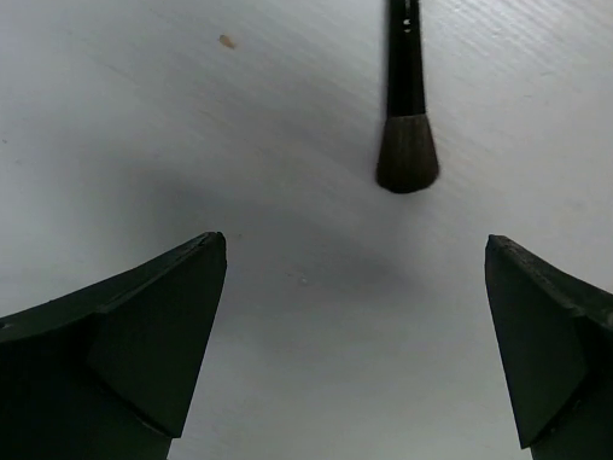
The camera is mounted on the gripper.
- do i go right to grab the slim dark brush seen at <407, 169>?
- yes
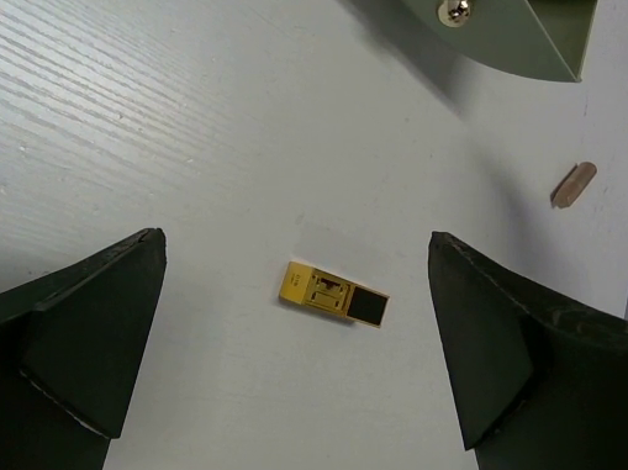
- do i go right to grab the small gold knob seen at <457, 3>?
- yes
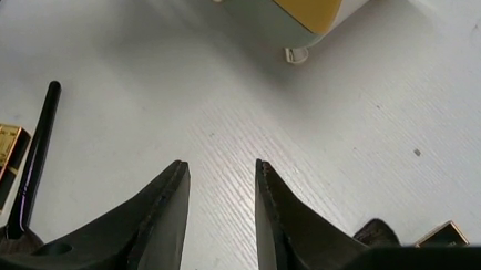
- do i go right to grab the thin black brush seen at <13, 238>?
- no
